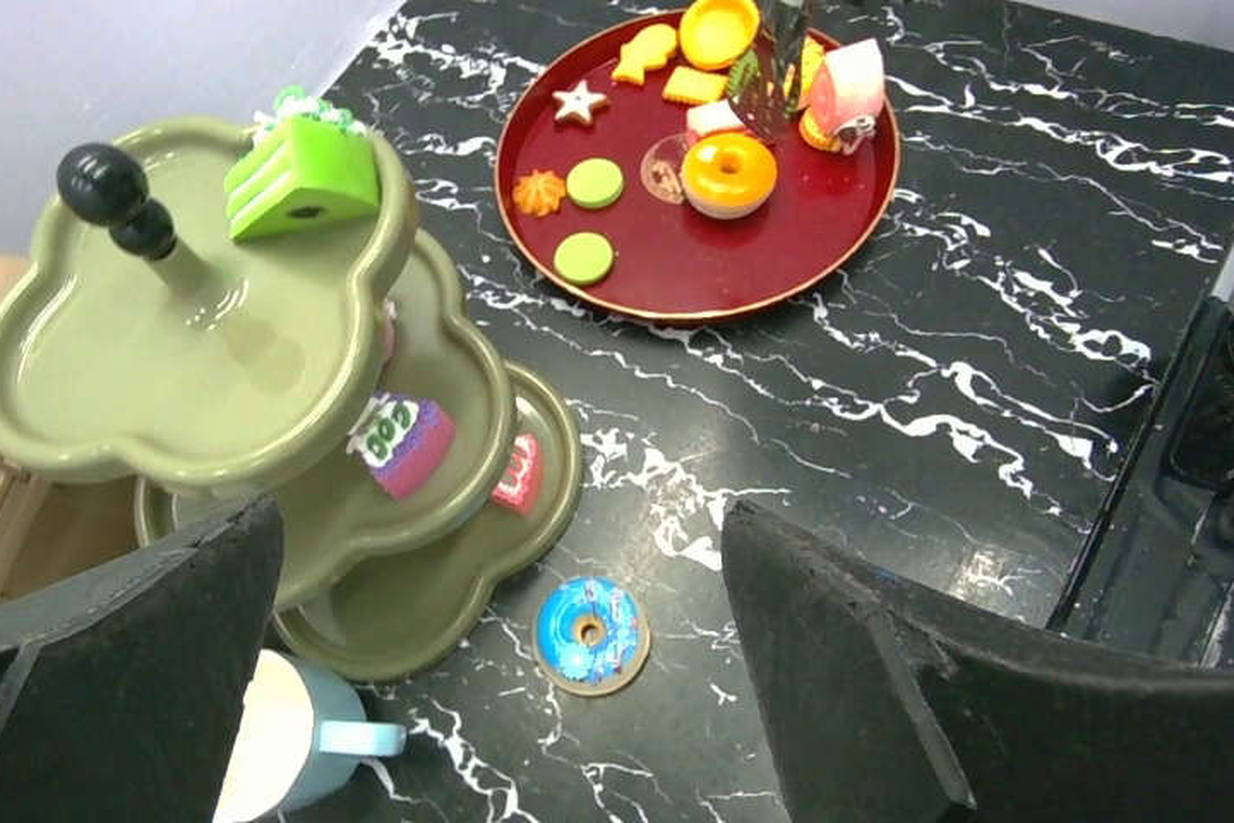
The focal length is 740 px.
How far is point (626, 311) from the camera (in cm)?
52.4
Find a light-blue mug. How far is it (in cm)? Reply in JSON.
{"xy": [309, 736], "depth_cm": 36.7}
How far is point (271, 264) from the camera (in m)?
0.32
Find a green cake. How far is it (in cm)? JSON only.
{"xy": [299, 184], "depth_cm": 27.8}
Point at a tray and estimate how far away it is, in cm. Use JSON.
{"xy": [703, 270], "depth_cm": 55.0}
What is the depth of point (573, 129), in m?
0.63
